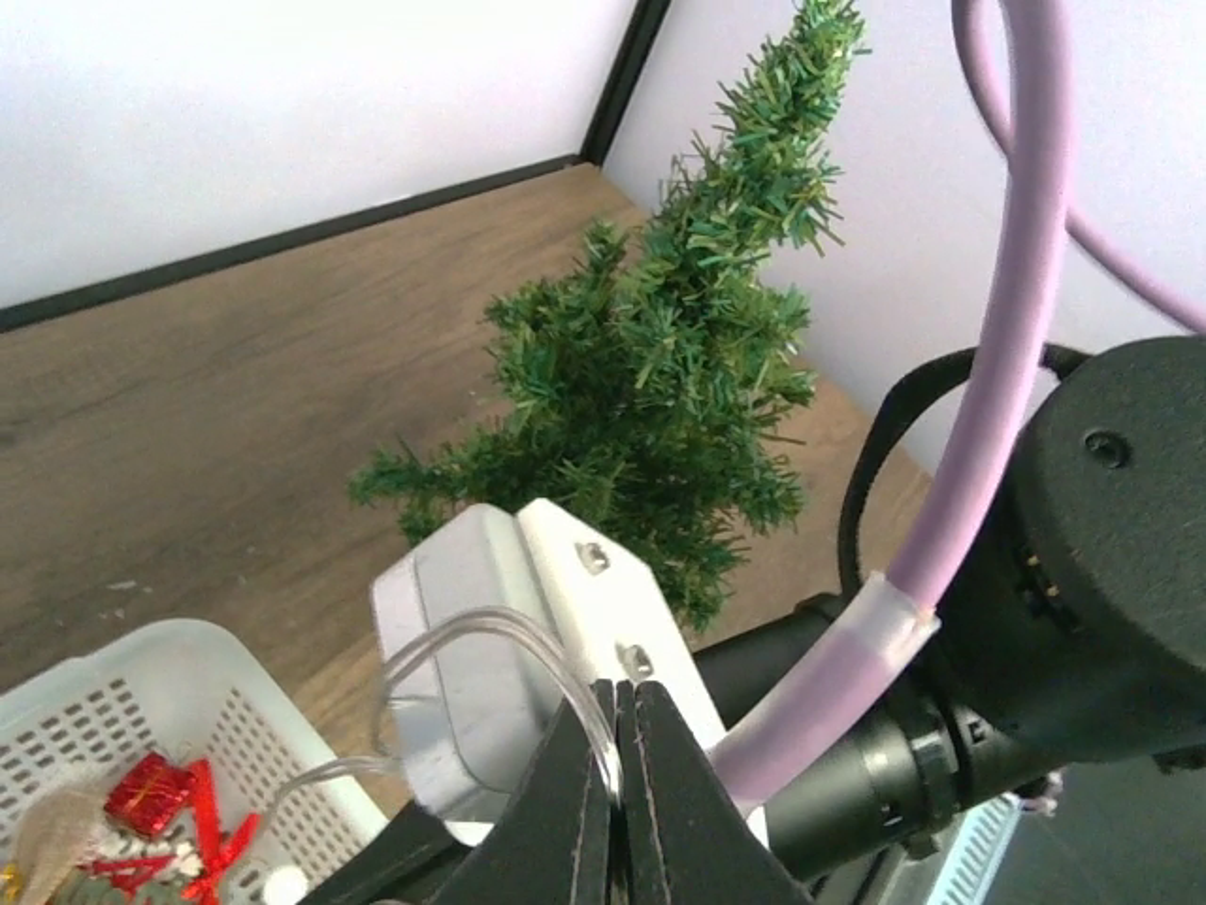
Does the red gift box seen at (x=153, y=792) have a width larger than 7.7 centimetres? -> No.
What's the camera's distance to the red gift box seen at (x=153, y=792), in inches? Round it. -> ~16 inches.
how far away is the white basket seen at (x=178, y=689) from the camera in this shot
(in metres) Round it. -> ~0.41 metres.
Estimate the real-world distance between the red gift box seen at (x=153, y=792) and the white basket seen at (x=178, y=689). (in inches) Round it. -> ~2 inches.
